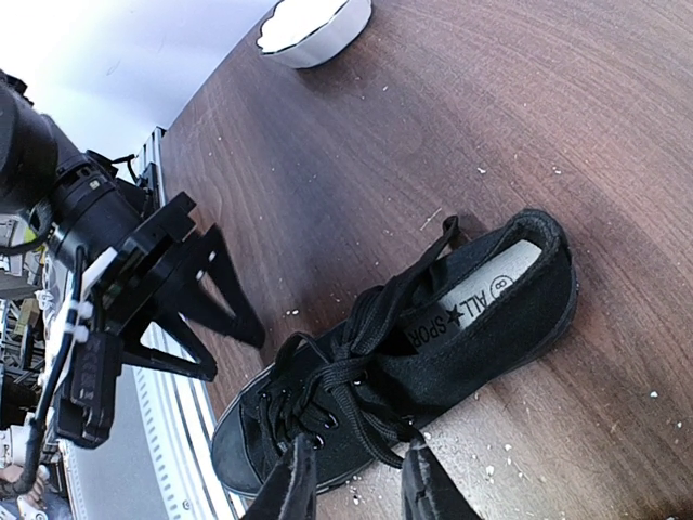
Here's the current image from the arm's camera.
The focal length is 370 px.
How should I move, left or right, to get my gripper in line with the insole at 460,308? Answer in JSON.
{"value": "right"}
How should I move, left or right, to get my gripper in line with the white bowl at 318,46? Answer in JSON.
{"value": "left"}
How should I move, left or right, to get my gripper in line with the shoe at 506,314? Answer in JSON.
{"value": "right"}
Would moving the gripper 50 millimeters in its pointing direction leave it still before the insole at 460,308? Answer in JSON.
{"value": true}
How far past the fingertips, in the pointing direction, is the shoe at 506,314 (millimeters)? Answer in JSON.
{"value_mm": 47}
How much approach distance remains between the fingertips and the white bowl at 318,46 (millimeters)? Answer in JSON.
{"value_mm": 306}
